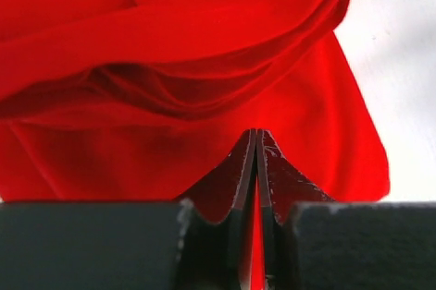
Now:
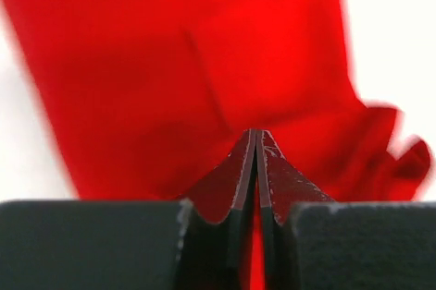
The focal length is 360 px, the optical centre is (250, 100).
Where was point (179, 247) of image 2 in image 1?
on the gripper
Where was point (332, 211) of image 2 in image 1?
on the gripper
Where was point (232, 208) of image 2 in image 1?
on the gripper
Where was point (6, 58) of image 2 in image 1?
out of view
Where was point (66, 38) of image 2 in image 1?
out of view
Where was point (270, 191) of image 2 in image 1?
on the gripper
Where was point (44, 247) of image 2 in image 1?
on the gripper
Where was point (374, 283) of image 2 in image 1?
on the gripper
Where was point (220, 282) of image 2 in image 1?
on the gripper
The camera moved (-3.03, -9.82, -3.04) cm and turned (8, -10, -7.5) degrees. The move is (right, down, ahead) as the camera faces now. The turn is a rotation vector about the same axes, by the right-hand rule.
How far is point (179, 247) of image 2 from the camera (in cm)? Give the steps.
Match in image 1: it moves with the camera, so can't triangulate
Depth ~ 3.0 cm
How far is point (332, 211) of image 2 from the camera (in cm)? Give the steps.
Match in image 1: it moves with the camera, so can't triangulate
Depth ~ 3.1 cm
